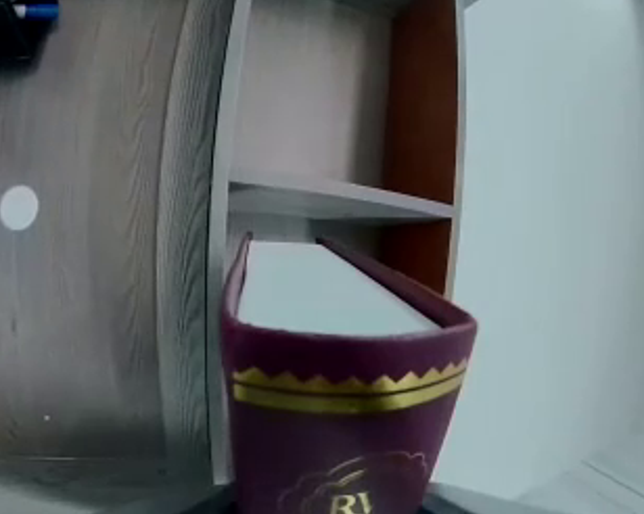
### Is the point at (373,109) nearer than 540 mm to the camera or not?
yes

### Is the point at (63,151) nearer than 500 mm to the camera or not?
yes

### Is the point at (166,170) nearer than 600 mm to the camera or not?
yes

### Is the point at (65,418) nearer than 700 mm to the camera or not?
yes

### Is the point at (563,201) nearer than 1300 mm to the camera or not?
yes

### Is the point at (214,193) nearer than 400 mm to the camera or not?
yes

